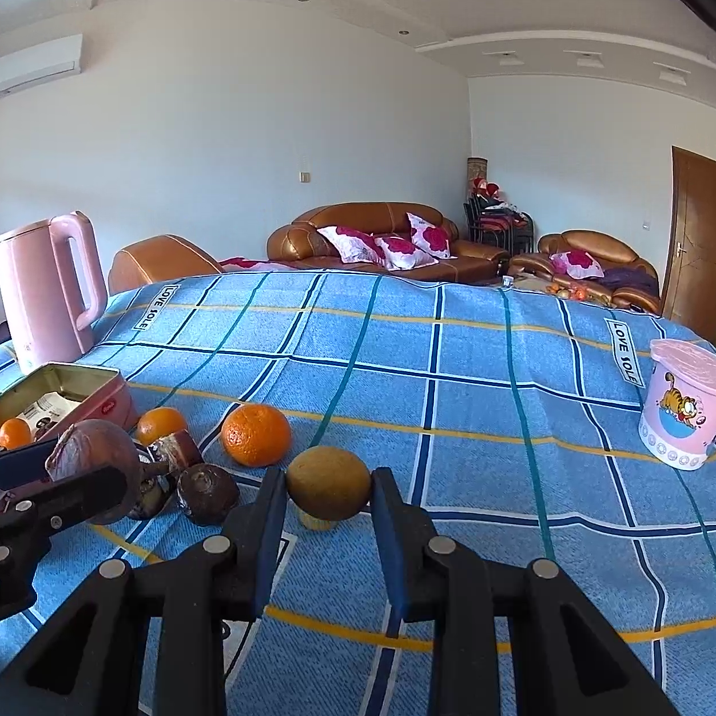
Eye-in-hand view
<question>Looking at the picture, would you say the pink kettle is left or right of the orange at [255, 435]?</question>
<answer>left</answer>
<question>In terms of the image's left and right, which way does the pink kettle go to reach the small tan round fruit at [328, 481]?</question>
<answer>right</answer>
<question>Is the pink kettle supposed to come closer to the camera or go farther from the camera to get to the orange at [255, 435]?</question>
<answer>closer</answer>
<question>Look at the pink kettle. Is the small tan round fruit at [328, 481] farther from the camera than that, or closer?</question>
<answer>closer</answer>
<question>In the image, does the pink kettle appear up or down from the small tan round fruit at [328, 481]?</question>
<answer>up</answer>
